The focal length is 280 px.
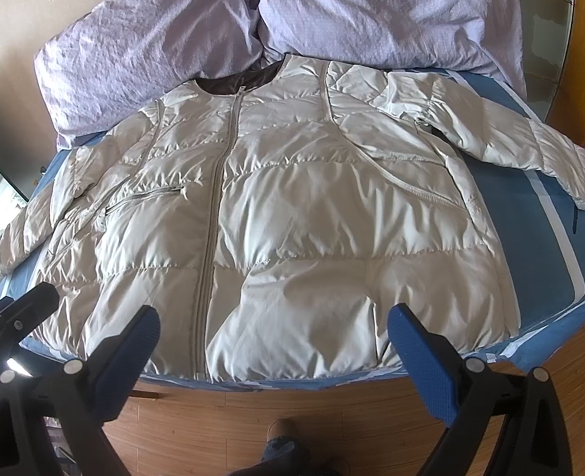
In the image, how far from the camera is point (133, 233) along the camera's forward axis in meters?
0.248

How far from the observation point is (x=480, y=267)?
0.193m

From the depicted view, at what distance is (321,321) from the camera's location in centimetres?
18.3

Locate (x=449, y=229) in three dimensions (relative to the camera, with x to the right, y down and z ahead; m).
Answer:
(0.145, -0.007, 0.226)

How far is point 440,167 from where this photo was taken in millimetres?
260

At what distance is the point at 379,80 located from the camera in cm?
39.0

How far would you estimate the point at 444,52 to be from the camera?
393mm

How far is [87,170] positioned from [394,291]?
0.471 metres

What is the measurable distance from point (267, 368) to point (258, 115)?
1.117 ft

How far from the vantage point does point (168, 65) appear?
42.8 cm

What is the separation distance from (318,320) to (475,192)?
0.674 ft

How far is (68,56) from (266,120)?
544 millimetres

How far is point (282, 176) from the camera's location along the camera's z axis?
0.846ft

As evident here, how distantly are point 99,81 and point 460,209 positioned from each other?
683 mm

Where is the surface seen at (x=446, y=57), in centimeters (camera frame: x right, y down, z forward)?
(31.2, -35.1, 39.8)

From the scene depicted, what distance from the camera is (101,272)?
10.23 inches

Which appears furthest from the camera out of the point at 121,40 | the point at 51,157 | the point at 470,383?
the point at 51,157

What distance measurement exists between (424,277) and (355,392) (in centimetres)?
76.2

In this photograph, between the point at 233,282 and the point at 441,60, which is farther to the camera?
the point at 441,60

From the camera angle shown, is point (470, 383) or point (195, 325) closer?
point (470, 383)

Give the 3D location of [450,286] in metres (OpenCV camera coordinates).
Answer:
(0.121, 0.038, 0.185)

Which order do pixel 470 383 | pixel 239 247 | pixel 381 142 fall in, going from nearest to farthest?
pixel 470 383 < pixel 239 247 < pixel 381 142

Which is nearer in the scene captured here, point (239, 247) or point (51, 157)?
point (239, 247)
